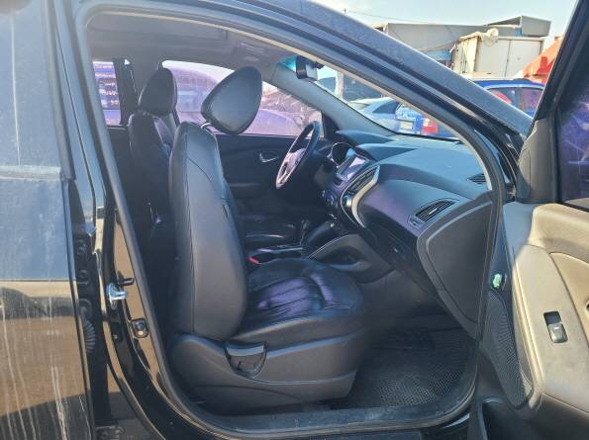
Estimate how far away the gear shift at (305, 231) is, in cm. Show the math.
Edge pixels: (310, 220), (298, 243)
Real size ≈ 11.6 cm
Size in the image = √((310 − 298)² + (243 − 220)²) = 26 px
Focal length ≈ 440 px
Distance from the camera = focal length × real size / size in the image = 440 × 11.6 / 26 = 196.3 cm
